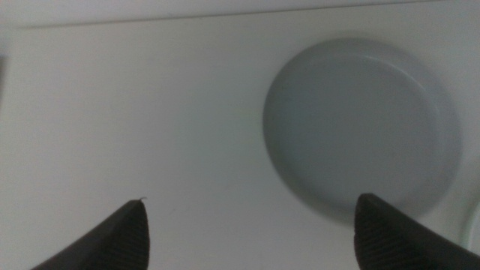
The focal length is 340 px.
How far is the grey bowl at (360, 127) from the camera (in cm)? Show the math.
Physical size ≈ 20.0 cm
Edges: (264, 139), (458, 118)
Size in the image = √((458 − 264)² + (139 − 118)²) = 195 px
Depth = focal length × physical size ÷ size in the image = 340 × 20.0 ÷ 195 = 34.9 cm
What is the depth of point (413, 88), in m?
0.356
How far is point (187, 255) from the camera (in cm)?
30.0
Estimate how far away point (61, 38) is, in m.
0.377
